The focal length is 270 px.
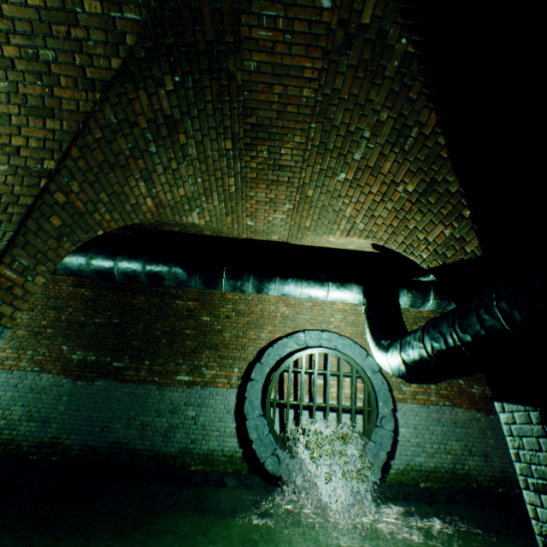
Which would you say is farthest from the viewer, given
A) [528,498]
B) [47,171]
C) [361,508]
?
[361,508]

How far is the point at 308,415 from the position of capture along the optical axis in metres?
6.48

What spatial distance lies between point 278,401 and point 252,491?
5.72ft

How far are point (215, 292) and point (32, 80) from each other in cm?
492

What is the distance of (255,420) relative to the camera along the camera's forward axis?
6.09m

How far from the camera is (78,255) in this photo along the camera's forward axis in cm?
508

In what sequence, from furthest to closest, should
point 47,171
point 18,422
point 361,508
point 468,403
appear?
point 468,403
point 18,422
point 361,508
point 47,171

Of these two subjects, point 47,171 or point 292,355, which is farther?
point 292,355

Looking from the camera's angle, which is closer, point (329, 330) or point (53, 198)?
point (53, 198)

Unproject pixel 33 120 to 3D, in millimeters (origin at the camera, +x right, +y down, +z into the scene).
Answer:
(-2243, -1435, 2559)

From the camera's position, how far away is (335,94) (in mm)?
2934

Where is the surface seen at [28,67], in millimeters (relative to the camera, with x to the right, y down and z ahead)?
(-2200, -1847, 2457)

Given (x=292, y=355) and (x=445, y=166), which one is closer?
(x=445, y=166)

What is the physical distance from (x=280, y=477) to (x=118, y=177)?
20.3ft

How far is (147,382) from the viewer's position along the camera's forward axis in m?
6.55

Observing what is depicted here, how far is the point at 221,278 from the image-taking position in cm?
514

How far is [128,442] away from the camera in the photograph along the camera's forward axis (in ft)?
19.6

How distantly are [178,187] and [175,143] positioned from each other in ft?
2.21

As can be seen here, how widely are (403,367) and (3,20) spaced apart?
5.18 metres

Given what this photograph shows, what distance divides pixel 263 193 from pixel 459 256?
2.78 metres

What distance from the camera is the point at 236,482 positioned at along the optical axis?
5.70 metres

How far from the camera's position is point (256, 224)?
5.01 metres

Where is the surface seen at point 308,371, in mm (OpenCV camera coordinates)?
(817, 2309, 6453)
